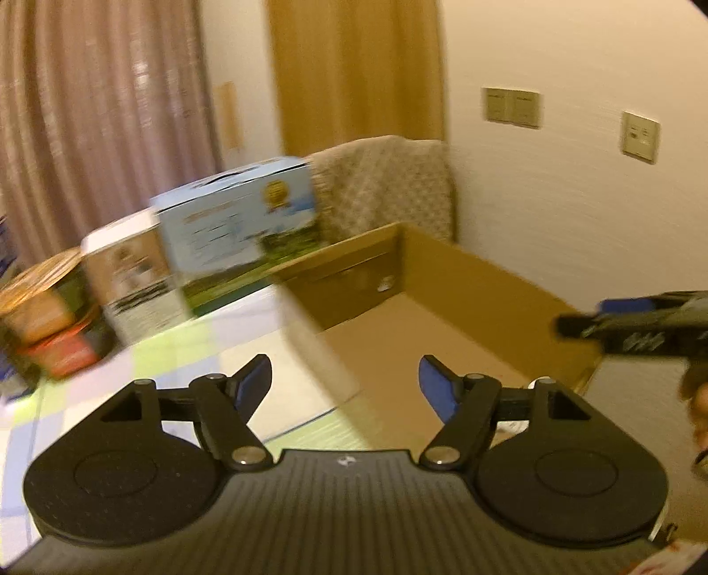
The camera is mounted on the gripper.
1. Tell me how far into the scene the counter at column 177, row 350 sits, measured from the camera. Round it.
Roughly 0.46 m from the viewpoint.
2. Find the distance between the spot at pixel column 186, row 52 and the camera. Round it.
1.00 m, roughly.
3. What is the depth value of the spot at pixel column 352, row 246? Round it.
About 0.43 m from the camera.
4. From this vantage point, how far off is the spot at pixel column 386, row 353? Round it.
That's 0.43 m.
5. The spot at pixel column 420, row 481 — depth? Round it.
It's roughly 0.05 m from the lens.
